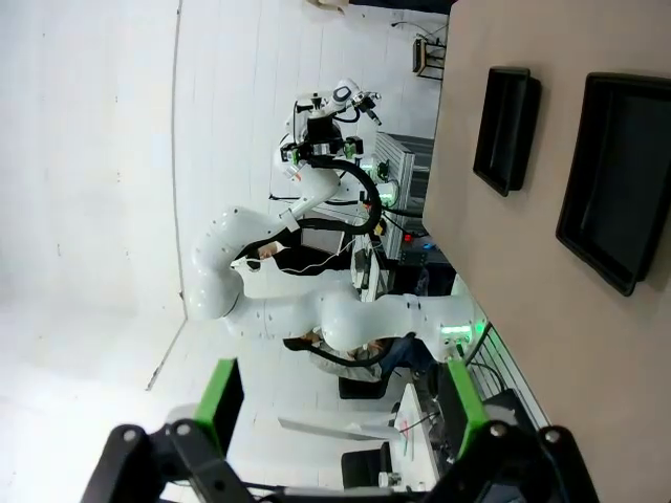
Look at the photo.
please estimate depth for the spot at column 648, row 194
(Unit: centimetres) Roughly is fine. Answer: Somewhere near 25cm.
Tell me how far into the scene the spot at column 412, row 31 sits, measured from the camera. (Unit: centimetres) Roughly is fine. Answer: I'd say 300cm.
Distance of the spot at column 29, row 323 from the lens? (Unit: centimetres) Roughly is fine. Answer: 340cm, roughly.
